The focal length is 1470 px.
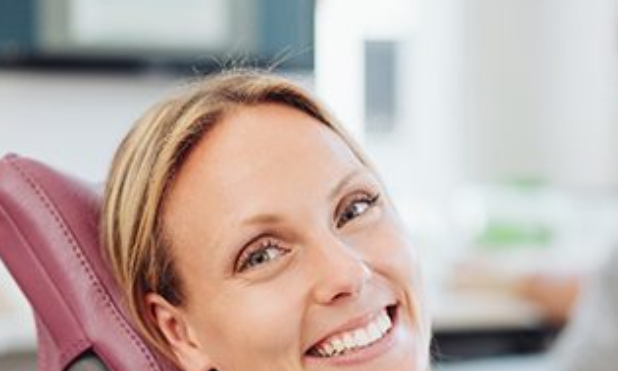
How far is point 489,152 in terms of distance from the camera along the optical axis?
323cm

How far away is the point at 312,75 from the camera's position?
2.76 meters

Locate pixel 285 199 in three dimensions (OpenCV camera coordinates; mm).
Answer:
(-16, 9, 1002)

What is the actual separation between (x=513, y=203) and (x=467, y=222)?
0.10 m

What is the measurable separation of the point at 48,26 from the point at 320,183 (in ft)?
5.93

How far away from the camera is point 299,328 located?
98cm

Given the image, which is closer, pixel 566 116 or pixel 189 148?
pixel 189 148

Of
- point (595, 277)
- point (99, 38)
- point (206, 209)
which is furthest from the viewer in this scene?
point (99, 38)

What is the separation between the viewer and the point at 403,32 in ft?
10.5

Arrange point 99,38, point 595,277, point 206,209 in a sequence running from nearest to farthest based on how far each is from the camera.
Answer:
point 206,209 < point 595,277 < point 99,38

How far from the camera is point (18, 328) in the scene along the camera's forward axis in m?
2.37

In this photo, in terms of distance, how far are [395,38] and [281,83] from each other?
7.01 ft

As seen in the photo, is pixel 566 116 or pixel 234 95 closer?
pixel 234 95

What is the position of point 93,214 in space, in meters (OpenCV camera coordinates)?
(-0.15, 0.02, 1.05)

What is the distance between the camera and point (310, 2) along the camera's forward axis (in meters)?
2.92

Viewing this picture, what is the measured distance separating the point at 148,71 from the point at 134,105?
7 cm

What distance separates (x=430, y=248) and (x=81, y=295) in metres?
2.05

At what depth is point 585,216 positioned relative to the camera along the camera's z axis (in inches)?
124

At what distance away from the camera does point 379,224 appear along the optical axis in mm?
1039

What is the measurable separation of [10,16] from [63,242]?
175cm

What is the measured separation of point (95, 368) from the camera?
100 centimetres

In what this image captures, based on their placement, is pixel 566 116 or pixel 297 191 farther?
pixel 566 116

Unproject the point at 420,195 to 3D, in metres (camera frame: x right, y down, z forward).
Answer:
(0.24, 0.02, 3.16)
